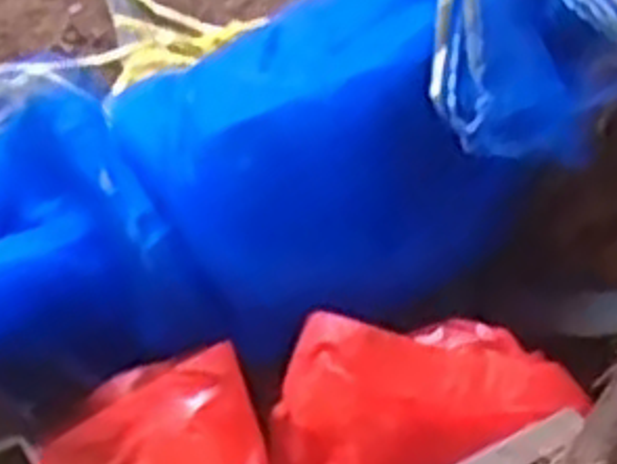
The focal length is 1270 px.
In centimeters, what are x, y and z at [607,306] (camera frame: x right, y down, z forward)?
(18.8, 4.7, 80.6)

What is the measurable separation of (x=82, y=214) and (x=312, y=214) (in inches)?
6.00

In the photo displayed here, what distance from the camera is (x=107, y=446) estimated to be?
745 millimetres

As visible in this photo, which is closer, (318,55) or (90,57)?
(318,55)

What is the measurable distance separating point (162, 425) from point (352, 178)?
21.3 centimetres

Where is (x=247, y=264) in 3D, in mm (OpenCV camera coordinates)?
(-39, 21, 823)

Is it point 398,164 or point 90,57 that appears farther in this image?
point 90,57

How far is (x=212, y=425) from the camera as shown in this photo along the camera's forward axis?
75.0 cm

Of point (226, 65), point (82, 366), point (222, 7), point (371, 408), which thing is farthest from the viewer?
point (222, 7)

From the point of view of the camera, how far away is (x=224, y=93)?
873mm

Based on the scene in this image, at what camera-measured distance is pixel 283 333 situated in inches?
31.99

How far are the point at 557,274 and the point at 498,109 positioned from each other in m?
0.121

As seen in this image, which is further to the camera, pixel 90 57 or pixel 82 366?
pixel 90 57

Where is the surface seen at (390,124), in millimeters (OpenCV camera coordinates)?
(53, -70, 833)

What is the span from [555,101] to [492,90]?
1.61 inches

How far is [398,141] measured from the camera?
835mm

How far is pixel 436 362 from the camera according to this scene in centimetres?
72.8

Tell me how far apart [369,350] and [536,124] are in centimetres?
16.5

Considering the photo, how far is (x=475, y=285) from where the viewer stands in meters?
0.839

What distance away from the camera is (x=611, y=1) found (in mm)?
744

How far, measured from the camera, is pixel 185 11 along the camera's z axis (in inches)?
40.72

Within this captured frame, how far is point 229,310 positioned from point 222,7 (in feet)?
1.105

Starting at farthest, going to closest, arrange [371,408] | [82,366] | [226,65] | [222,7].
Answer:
[222,7], [226,65], [82,366], [371,408]
